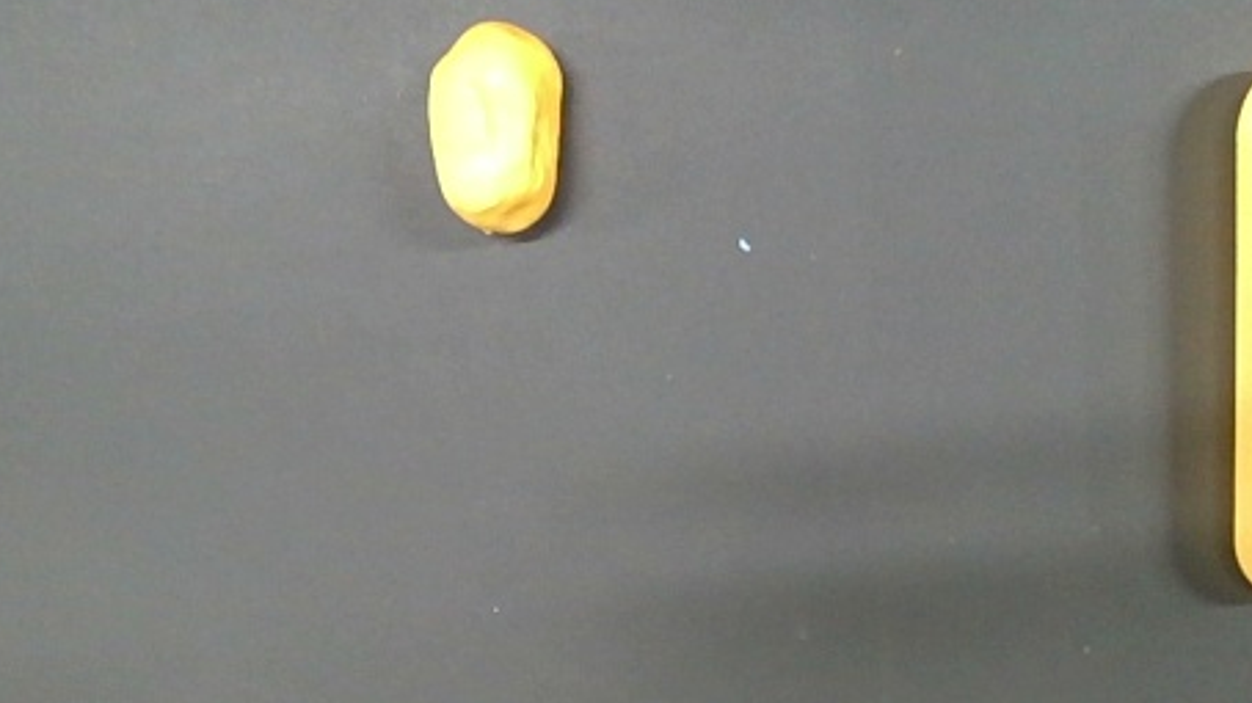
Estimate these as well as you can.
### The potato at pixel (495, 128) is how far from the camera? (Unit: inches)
~18.4 inches.

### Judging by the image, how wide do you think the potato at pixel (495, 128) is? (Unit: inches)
~2.3 inches.

